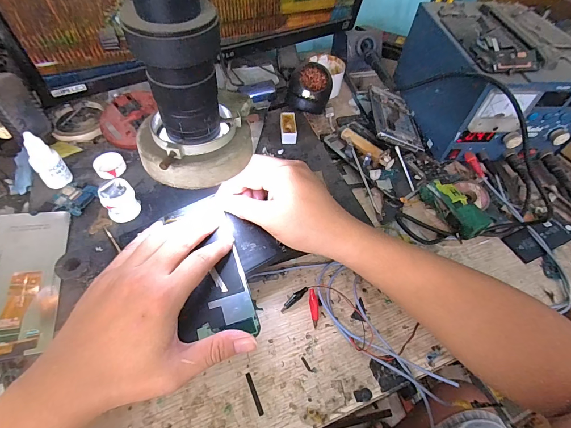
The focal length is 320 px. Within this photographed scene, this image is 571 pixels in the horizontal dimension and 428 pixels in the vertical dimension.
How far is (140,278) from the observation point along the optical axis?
259 millimetres

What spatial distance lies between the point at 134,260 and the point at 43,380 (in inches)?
3.93

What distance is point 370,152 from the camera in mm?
442

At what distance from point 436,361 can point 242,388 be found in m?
0.19

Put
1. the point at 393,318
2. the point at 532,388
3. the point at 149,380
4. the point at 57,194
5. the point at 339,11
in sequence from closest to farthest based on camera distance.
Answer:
the point at 149,380
the point at 532,388
the point at 393,318
the point at 57,194
the point at 339,11

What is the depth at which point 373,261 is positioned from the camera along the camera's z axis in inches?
11.66

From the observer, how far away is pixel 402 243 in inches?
12.24

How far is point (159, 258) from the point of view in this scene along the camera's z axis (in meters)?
0.28

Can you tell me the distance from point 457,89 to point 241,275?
359 millimetres

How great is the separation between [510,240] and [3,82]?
1.989 feet

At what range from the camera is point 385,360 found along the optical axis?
0.31 metres

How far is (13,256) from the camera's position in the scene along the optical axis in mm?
321

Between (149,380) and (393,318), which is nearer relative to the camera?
(149,380)

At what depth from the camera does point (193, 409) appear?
282mm

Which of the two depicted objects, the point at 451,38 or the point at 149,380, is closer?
the point at 149,380

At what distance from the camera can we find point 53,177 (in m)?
0.37

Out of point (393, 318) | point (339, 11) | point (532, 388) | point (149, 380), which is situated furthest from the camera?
point (339, 11)

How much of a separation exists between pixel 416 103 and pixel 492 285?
33.3cm

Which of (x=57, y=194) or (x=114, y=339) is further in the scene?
(x=57, y=194)

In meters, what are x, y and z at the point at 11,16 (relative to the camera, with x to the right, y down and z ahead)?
(-0.276, -0.198, 0.323)

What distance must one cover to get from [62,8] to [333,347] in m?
0.45

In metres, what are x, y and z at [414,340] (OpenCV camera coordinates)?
(0.132, 0.129, 0.329)

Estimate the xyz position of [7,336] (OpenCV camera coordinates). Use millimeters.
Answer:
(-241, 106, 277)
